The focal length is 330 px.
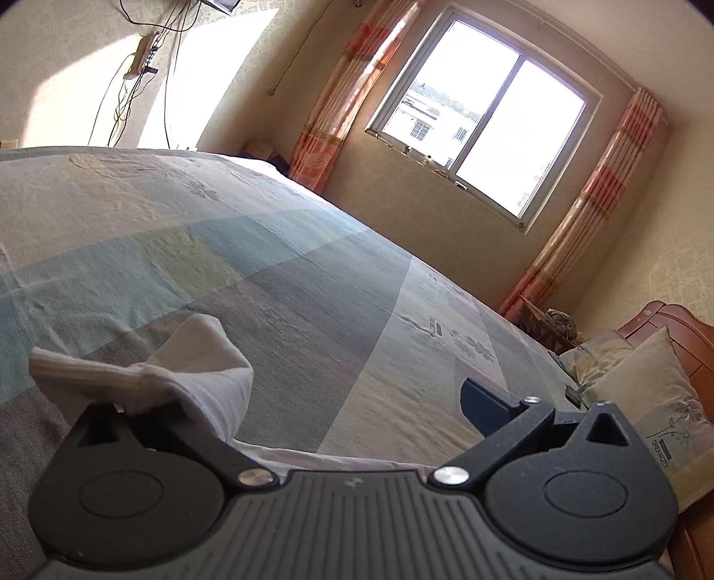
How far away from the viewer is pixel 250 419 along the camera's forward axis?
1.024ft

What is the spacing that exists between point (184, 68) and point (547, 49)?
2.54 m

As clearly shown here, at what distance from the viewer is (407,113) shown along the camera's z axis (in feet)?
7.36

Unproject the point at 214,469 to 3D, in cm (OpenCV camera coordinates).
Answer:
(-3.0, 3.6, 6.1)

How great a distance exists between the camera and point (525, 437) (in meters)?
0.07

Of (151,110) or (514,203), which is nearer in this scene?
(151,110)

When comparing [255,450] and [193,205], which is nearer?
[255,450]

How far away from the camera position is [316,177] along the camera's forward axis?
225.0 centimetres

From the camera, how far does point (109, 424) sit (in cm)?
6.9

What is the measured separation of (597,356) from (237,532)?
1670mm

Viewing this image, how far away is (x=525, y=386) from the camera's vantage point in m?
0.81

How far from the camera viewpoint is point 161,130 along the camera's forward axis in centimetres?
139.4

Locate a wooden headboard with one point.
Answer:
[673, 325]

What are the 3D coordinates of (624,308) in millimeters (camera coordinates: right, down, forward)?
(1688, 47, 1561)

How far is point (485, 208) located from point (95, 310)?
2398 mm

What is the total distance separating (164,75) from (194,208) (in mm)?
1179

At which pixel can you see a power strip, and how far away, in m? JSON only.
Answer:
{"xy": [145, 55], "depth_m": 0.942}

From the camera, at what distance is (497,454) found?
66 millimetres

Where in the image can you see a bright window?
(486, 133)

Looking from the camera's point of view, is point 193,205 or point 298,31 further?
point 298,31
